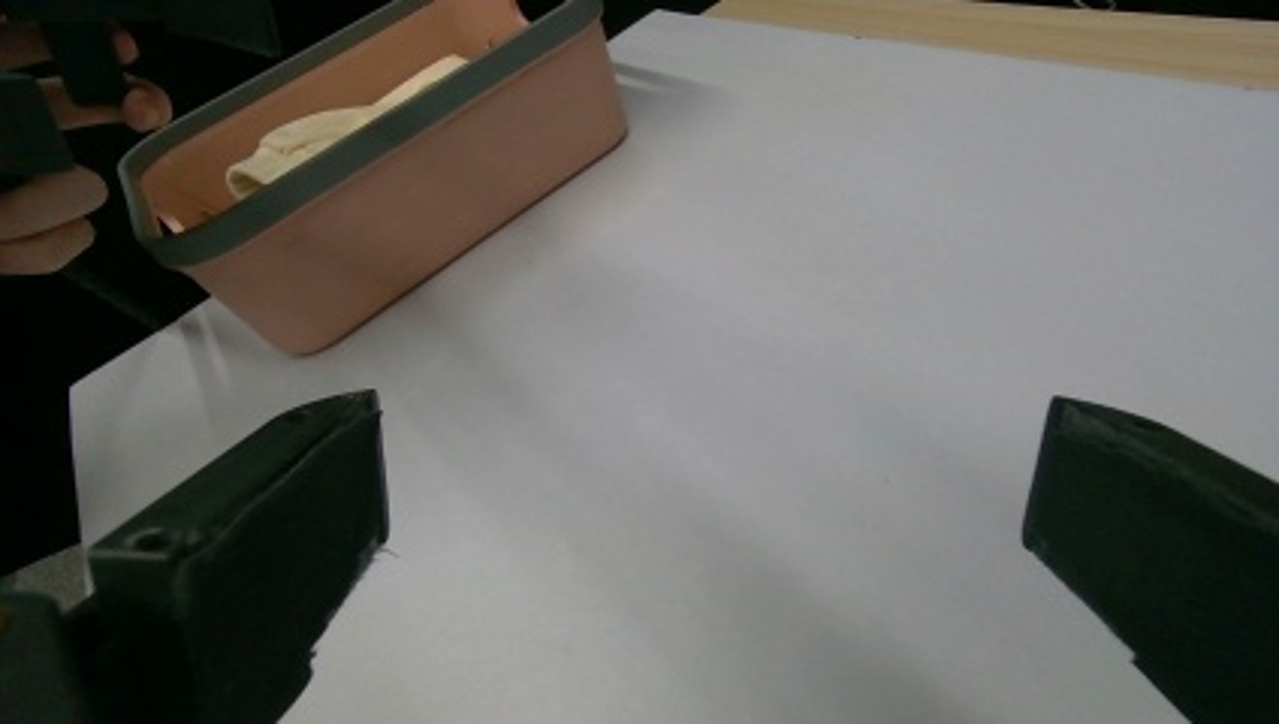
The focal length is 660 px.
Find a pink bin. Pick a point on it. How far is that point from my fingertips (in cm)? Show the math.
Where the fingertips would meet: at (690, 399), depth ~ 11.2 cm
Pink bin: at (420, 182), depth ~ 33.6 cm
Forward = object depth - fingertip depth = 33.6 - 11.2 = 22.4 cm
Right of the fingertips ~ -12.1 cm
Down from the fingertips ~ -9.9 cm
Distance = sqrt(forward**2 + right**2 + down**2) = sqrt(22.4**2 + (-12.1)**2 + (-9.9)**2) = 27.3 cm
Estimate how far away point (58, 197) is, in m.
0.241
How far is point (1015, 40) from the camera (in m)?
0.380
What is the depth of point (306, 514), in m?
0.069
